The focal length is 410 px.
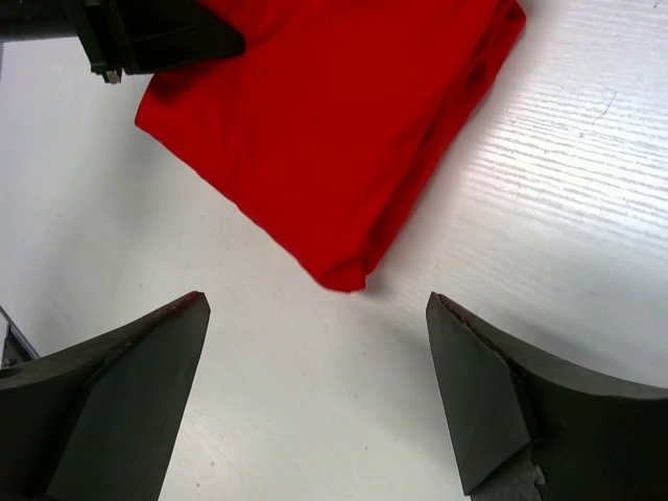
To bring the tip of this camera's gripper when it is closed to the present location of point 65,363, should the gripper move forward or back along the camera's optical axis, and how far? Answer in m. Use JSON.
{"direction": "back", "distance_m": 0.069}

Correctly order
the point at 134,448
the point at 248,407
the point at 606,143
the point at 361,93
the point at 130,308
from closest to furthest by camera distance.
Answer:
the point at 134,448
the point at 606,143
the point at 361,93
the point at 248,407
the point at 130,308

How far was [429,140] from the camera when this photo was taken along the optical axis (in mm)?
219

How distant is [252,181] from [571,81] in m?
0.193

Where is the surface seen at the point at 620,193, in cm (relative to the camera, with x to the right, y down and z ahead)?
(13.6, -3.0, 19.3)

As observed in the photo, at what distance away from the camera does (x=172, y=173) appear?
15.17 inches

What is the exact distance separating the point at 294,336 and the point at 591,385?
0.254m

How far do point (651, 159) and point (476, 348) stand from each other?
155 millimetres

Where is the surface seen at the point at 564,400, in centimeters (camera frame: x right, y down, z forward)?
(3.6, 2.2, 6.3)

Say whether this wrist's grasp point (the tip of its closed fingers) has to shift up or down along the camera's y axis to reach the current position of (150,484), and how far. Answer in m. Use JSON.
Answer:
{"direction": "down", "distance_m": 0.043}

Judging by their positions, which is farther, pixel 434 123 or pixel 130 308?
pixel 130 308

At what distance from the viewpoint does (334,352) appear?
28.9 cm

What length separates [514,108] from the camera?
21.8cm

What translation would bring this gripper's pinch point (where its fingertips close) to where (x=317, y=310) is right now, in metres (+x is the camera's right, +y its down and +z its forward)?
(-0.006, 0.022, 0.146)

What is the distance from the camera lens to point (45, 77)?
52.9 centimetres

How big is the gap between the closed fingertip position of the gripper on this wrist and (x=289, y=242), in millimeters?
115

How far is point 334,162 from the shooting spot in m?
0.240

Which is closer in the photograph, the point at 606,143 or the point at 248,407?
the point at 606,143

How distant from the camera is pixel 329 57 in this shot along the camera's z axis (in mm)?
252

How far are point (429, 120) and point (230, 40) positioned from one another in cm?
17.9

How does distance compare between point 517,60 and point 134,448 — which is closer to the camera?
point 134,448

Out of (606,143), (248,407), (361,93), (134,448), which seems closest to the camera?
(134,448)

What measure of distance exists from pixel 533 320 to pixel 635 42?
14.1 cm

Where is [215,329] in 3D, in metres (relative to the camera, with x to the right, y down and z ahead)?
(-0.104, 0.064, 0.359)

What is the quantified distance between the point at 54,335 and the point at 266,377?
1.269 feet

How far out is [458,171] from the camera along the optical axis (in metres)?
0.235

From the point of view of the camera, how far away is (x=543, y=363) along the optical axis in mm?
84
